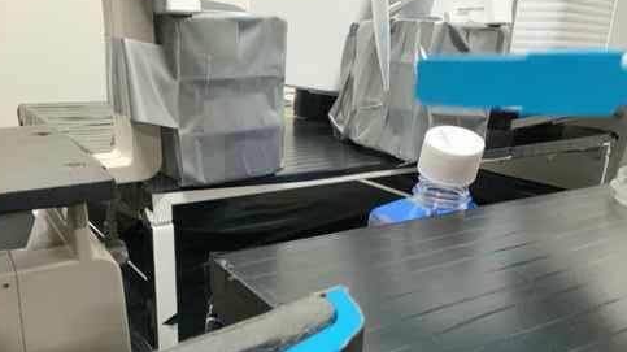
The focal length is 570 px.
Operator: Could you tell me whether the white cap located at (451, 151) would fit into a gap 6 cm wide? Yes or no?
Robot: Yes.
